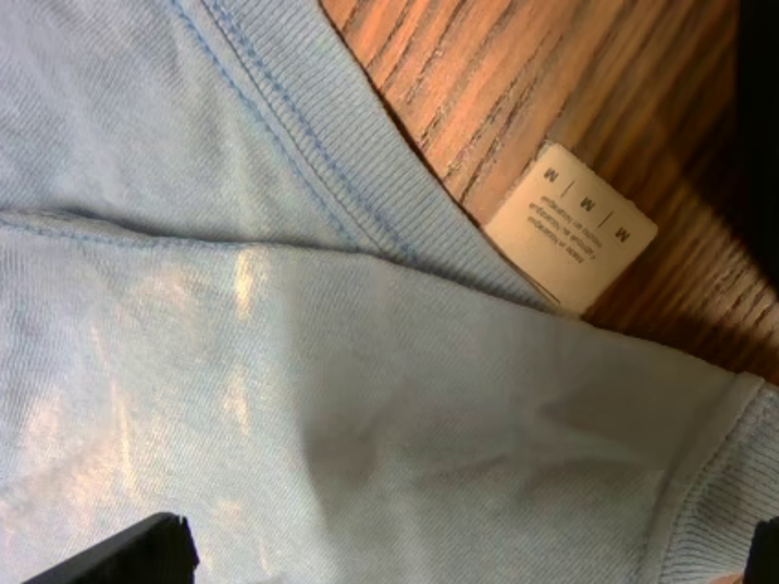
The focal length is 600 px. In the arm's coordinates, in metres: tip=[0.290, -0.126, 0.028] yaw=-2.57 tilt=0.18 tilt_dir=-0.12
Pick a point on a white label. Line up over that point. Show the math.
White label: pixel (568, 228)
Spot straight below the gripper: (494, 437)
Gap right in the picture: about 0.013 m
Gap up in the picture: about 0.046 m
Picture right, in the arm's axes = (cos(yaw), sin(yaw)) = (cos(-2.57), sin(-2.57)) = (-0.841, -0.541)
Picture up, in the arm's axes = (-sin(yaw), cos(yaw)) = (0.541, -0.841)
Move = gap right * picture right + gap up * picture up = 0.013 * (-0.841, -0.541) + 0.046 * (0.541, -0.841) = (0.014, -0.046) m
Goal = tip + move = (0.290, -0.126) + (0.014, -0.046) = (0.304, -0.172) m
Length of the move = sqrt(0.014^2 + (-0.046)^2) = 0.048 m
Lined up before moving (within 0.02 m)? 0.048 >= 0.02, so no
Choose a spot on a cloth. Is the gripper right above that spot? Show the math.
Cloth: pixel (221, 333)
Spot straight below the gripper: (494, 437)
Gap right in the picture: about -0.062 m
Gap up in the picture: about 0.021 m
Picture right, in the arm's axes = (cos(yaw), sin(yaw)) = (cos(-2.57), sin(-2.57)) = (-0.841, -0.541)
Picture up, in the arm's axes = (-sin(yaw), cos(yaw)) = (0.541, -0.841)
Move = gap right * picture right + gap up * picture up = -0.062 * (-0.841, -0.541) + 0.021 * (0.541, -0.841) = (0.064, 0.016) m
Goal = tip + move = (0.290, -0.126) + (0.064, 0.016) = (0.354, -0.110) m
Length of the move = sqrt(0.064^2 + 0.016^2) = 0.066 m
Lined up (within 0.02 m)? 0.066 >= 0.02, so no
